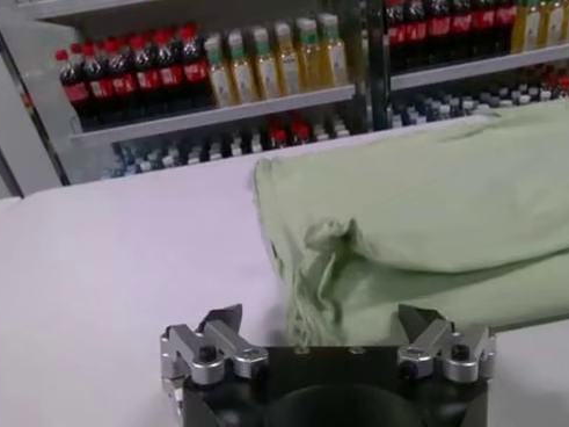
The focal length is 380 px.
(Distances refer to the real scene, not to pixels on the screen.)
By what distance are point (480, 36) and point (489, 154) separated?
985 millimetres

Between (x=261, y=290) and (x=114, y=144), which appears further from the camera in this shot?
(x=114, y=144)

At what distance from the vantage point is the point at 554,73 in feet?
4.395

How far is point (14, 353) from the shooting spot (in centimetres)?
27.4

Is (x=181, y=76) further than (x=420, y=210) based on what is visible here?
Yes

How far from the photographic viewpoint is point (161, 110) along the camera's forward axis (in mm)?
1214

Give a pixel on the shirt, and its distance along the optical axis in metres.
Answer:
(471, 208), 0.337 metres

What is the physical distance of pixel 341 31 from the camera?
1.176m

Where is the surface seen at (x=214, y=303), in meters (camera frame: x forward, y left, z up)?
(0.284, 0.051, -0.066)

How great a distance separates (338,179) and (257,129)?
3.459ft

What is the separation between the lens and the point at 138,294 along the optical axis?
0.309m

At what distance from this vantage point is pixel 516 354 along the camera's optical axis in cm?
20.4

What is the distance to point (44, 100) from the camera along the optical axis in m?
1.146

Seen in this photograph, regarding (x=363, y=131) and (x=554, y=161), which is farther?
(x=363, y=131)

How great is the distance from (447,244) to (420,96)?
1.279 meters

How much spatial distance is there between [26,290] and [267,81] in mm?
993

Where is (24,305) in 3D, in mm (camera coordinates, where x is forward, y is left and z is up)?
(321, 215, -76)

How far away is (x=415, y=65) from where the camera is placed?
1.210 metres
